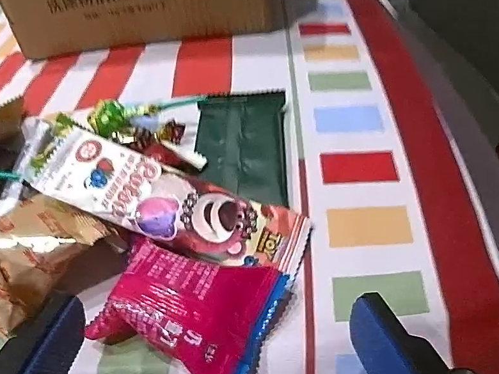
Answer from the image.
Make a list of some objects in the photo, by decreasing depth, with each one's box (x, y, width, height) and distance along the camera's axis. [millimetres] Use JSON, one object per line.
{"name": "dark green packet", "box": [195, 91, 94, 116], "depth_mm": 212}
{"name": "cartoon bear snack packet", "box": [31, 127, 279, 150], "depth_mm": 175}

